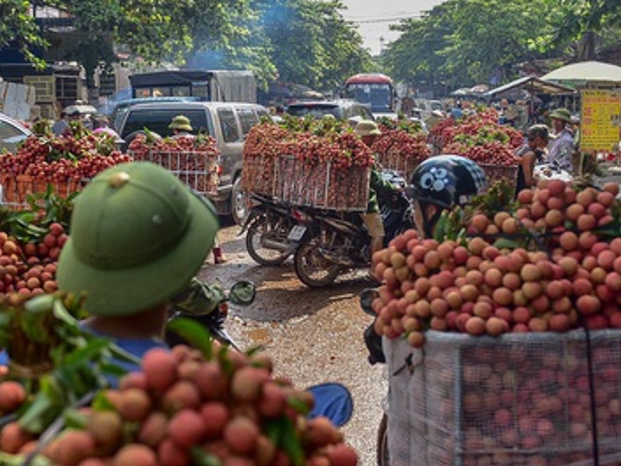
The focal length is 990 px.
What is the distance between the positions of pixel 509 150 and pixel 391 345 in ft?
30.2

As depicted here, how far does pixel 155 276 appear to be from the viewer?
2414mm

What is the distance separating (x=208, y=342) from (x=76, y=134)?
6.96m

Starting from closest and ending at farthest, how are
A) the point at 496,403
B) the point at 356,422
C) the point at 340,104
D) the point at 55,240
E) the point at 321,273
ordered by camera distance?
the point at 496,403 → the point at 55,240 → the point at 356,422 → the point at 321,273 → the point at 340,104

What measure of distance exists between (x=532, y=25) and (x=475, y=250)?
5775 cm

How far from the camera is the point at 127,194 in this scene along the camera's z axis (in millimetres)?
2365

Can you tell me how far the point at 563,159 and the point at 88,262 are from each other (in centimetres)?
1173

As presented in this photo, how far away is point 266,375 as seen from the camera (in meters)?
1.91

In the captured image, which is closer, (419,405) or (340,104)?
(419,405)

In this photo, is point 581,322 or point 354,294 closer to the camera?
point 581,322

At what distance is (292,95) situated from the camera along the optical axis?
57.9 m

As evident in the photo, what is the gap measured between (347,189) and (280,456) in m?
8.37

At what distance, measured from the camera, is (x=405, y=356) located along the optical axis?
11.0 ft

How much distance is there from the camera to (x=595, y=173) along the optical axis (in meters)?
4.48

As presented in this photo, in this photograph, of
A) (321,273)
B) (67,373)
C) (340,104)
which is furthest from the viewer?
(340,104)

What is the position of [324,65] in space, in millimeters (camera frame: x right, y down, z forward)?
(890, -10850, 64584)

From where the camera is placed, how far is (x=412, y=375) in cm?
327

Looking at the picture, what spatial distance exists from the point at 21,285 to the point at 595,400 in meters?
2.20

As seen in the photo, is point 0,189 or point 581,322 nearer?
point 581,322

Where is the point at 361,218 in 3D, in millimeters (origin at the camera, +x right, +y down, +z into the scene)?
(534, -148, 10527)

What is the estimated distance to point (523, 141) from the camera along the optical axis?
14.3 metres

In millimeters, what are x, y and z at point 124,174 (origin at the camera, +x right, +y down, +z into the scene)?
(-460, -143, 2417)

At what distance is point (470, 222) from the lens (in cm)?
364
